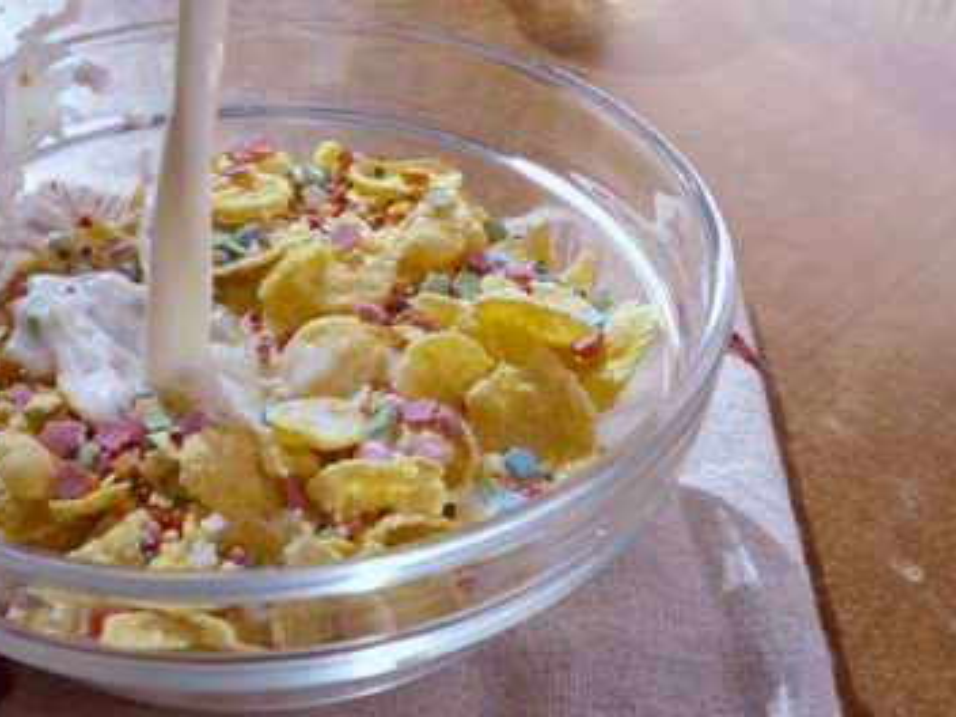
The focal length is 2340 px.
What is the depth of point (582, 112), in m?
0.51
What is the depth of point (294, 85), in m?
0.55
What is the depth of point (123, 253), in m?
0.50
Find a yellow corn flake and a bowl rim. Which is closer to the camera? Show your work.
Yellow corn flake: at (378, 487), depth ≈ 42.0 cm
Bowl rim: at (264, 577), depth ≈ 37.7 cm
Compare the depths: 37.7 < 42.0
Closer to the camera: bowl rim
